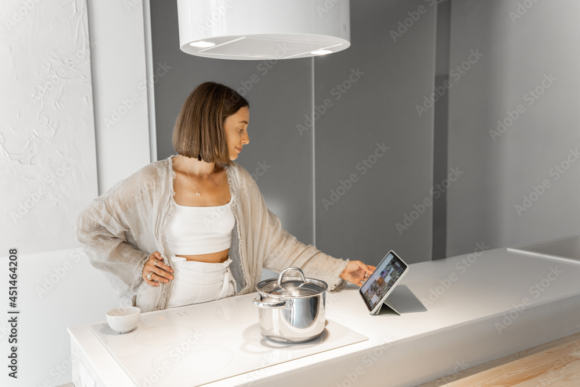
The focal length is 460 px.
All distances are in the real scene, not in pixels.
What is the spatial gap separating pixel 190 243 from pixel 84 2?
53.8 inches

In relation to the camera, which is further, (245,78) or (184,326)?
(245,78)

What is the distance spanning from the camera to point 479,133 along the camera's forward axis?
303 cm

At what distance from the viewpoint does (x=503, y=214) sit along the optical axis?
290 centimetres

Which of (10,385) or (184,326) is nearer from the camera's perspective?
(184,326)

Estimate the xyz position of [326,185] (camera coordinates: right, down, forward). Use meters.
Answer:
(0.29, -0.06, 3.70)

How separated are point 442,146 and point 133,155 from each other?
2.22 meters

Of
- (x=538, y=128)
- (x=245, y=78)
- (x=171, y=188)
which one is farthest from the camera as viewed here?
(x=245, y=78)

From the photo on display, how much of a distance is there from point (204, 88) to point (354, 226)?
7.96 ft

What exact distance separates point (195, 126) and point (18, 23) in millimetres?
1138

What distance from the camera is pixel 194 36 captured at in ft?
3.37

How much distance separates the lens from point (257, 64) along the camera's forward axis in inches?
128

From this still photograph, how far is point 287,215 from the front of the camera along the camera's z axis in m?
3.59

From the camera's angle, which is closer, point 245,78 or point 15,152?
point 15,152

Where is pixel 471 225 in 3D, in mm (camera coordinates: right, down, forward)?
(1245, 218, 3178)

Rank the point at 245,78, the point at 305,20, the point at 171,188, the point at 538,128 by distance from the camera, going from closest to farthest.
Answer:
the point at 305,20
the point at 171,188
the point at 538,128
the point at 245,78

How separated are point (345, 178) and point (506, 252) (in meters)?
1.81

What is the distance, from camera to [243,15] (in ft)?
3.16

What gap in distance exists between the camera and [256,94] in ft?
10.8

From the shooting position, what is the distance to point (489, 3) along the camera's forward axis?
295 cm

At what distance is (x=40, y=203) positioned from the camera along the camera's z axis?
221cm

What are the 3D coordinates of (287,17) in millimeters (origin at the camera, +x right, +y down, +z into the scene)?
(-5, -368, 972)

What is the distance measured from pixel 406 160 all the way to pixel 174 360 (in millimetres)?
2991
